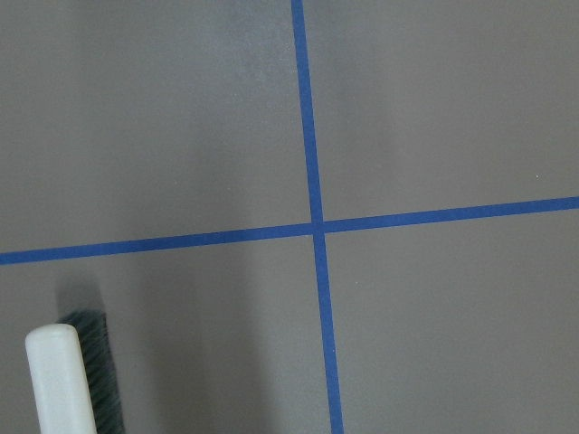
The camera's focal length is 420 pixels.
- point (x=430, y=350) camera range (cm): 34.7
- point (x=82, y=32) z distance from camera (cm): 35.2
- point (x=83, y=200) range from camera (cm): 35.1
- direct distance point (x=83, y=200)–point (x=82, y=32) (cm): 14.2
